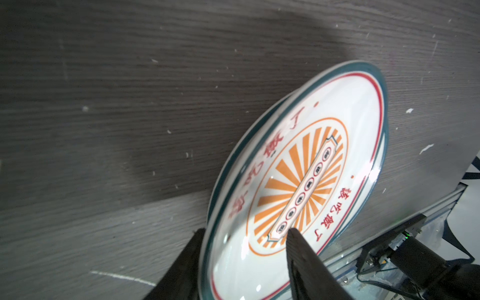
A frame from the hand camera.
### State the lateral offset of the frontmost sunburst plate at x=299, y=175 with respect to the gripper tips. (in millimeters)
Right: 38 mm.

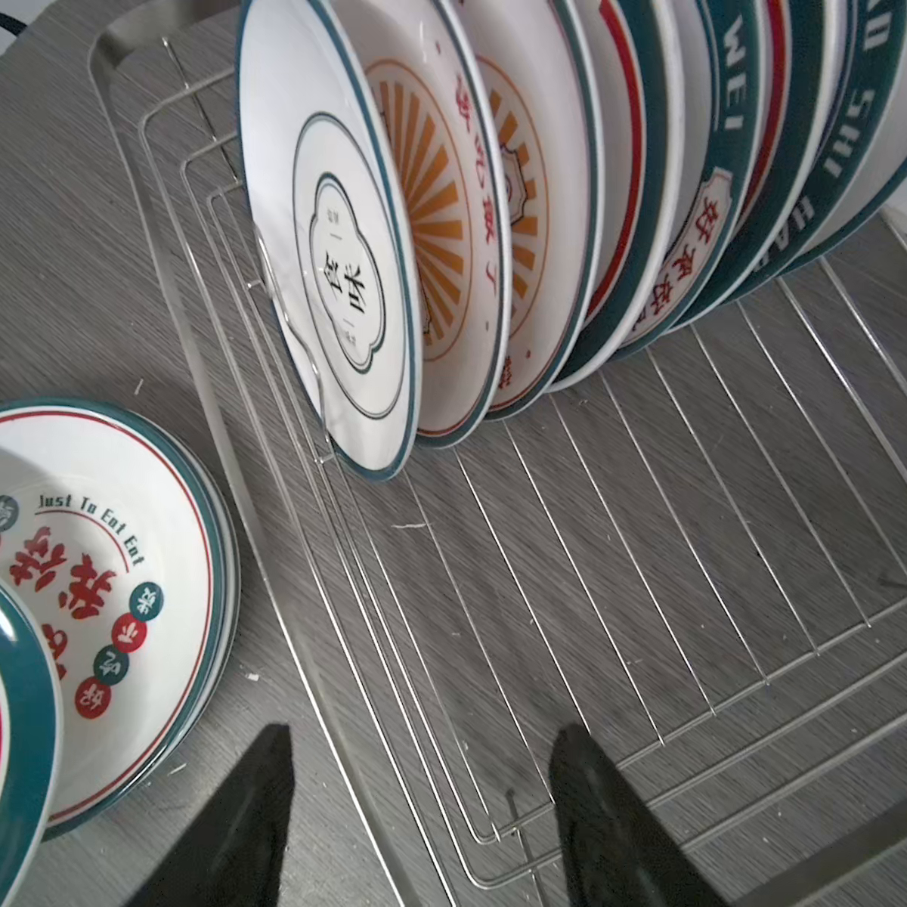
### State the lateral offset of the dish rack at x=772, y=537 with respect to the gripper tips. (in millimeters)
Right: 199 mm.

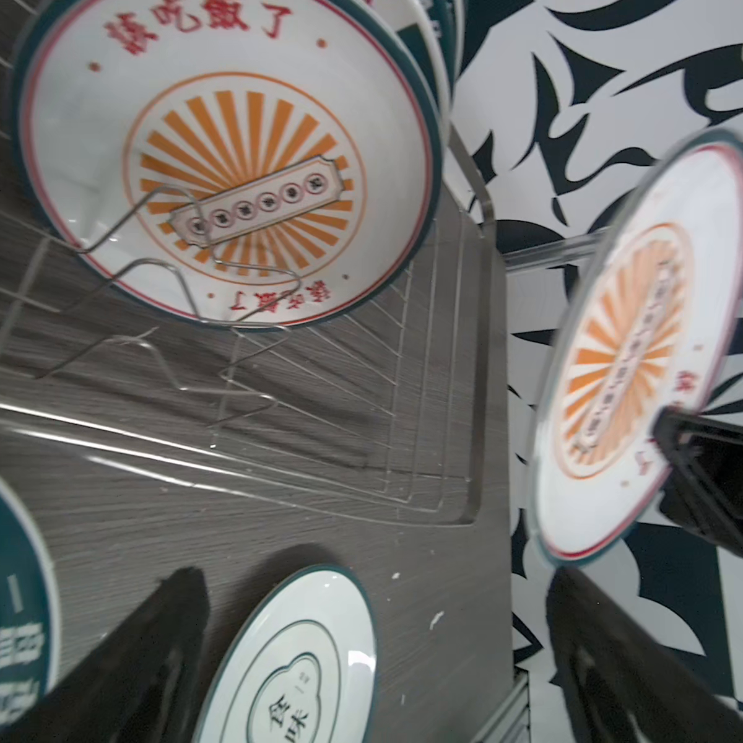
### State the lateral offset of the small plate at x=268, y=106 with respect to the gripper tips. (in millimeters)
Left: 41 mm.

